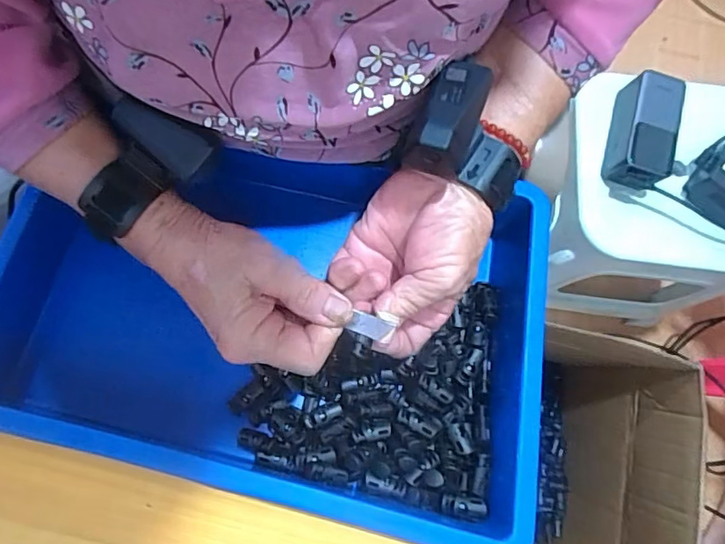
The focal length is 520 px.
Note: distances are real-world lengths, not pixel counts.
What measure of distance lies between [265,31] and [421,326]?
0.687 feet

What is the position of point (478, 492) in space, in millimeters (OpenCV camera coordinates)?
(70, 139, 355)

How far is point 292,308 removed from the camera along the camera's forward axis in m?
0.313

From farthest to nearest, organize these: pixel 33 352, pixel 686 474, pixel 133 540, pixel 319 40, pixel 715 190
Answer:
pixel 715 190 > pixel 686 474 > pixel 33 352 > pixel 133 540 > pixel 319 40

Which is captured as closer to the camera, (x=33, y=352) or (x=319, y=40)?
(x=319, y=40)

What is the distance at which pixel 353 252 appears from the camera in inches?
13.69

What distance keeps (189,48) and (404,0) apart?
4.55 inches

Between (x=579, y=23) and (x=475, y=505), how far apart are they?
30.2 centimetres

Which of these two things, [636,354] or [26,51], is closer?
[26,51]

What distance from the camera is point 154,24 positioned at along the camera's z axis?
0.793 ft

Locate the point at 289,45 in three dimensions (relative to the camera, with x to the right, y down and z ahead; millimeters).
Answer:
(-40, -124, 270)

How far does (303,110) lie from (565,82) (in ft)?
0.530

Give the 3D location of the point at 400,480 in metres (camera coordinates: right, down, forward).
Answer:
(0.022, 0.136, 0.359)

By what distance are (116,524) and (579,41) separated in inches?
15.64

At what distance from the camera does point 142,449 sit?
317mm

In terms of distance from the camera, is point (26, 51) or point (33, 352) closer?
point (26, 51)

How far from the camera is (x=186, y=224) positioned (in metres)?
0.303

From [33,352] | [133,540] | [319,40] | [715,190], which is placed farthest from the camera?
[715,190]

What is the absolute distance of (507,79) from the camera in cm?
32.8

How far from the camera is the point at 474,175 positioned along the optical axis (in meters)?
0.319

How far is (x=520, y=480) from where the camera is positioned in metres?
0.334

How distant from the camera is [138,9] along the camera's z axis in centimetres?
23.4

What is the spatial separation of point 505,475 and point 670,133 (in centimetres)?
47.6
